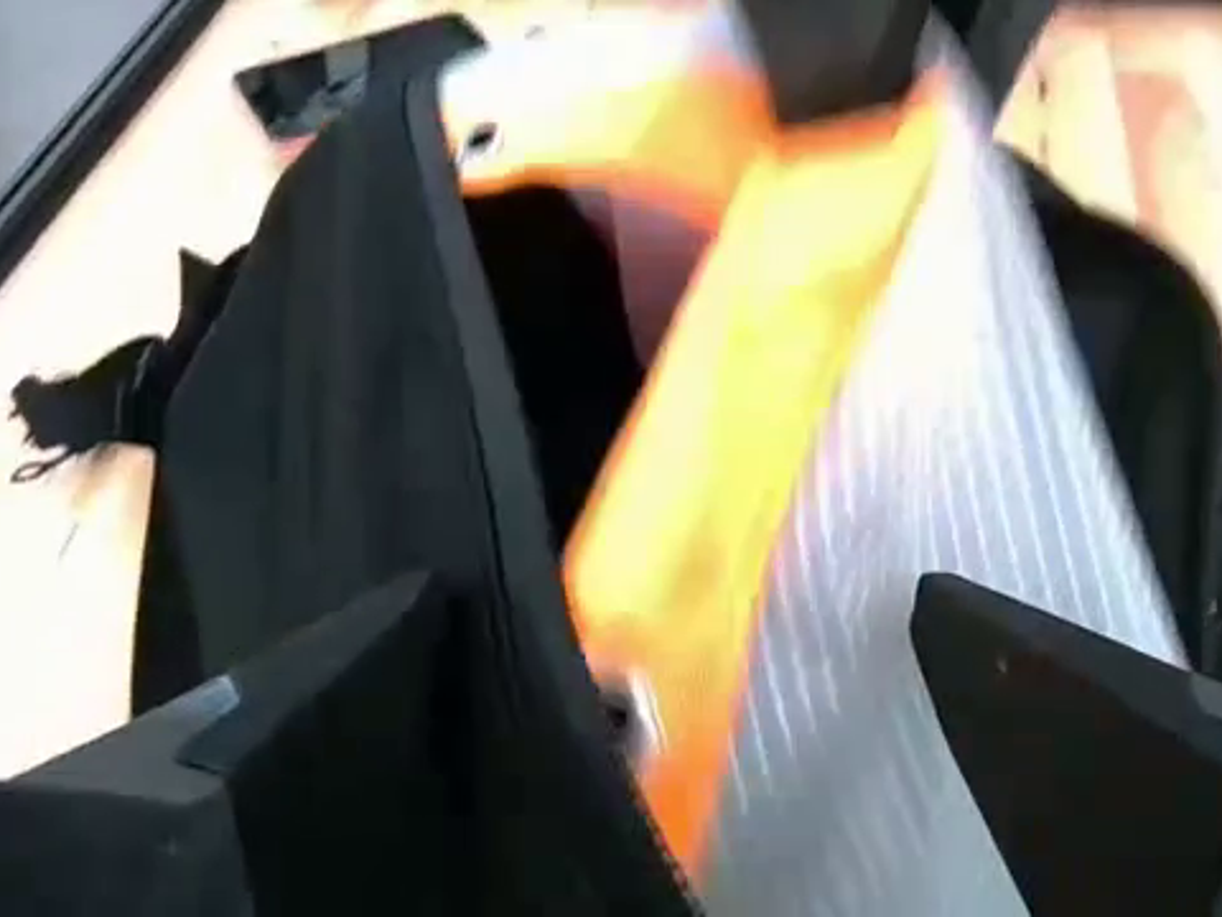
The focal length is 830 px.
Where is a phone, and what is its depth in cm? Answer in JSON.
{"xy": [304, 90], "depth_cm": 48.2}
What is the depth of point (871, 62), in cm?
12.2
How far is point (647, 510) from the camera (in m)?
0.107
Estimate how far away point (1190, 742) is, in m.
0.063
